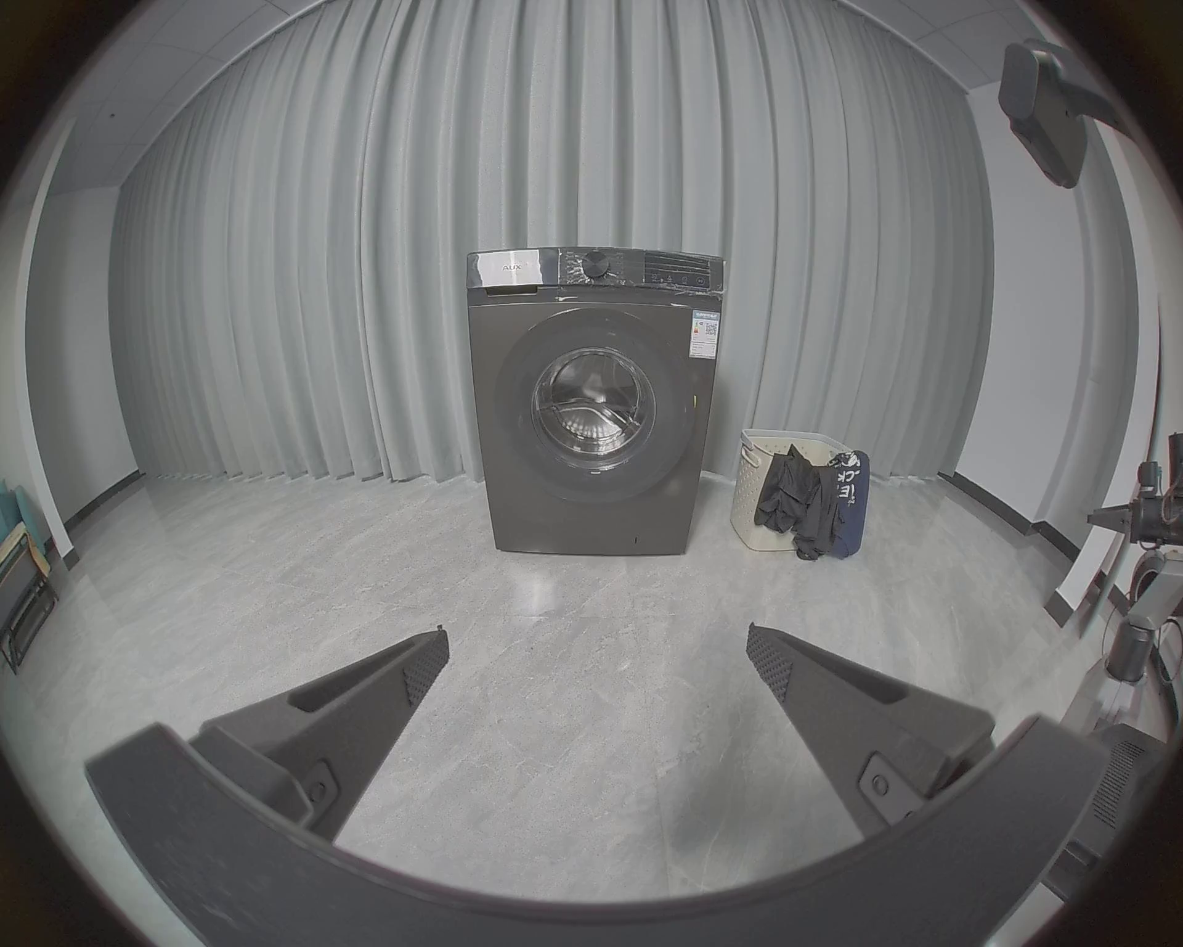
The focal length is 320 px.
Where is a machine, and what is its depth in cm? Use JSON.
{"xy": [593, 346], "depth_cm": 70.0}
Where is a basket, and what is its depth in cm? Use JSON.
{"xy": [753, 537], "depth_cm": 97.1}
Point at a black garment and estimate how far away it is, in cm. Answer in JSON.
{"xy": [798, 498], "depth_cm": 78.8}
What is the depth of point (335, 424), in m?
1.29
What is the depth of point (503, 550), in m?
0.96
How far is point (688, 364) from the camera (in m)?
0.72
